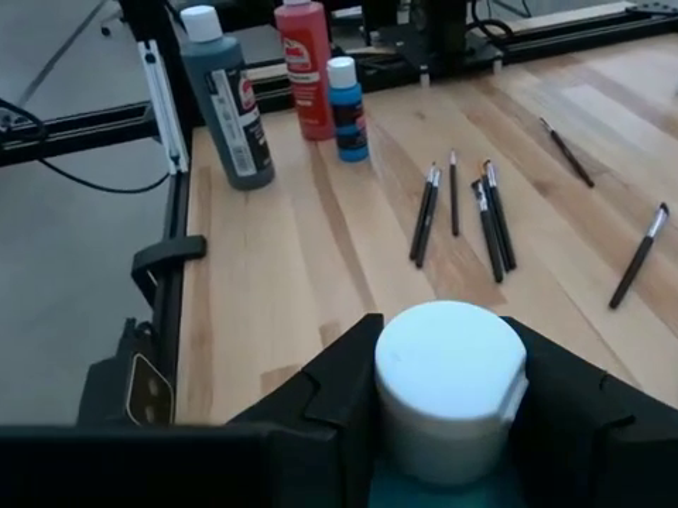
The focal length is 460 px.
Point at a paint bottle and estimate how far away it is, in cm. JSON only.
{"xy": [212, 50], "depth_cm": 37.5}
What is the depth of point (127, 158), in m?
2.271
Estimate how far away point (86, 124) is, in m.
0.578
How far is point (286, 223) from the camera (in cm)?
41.9
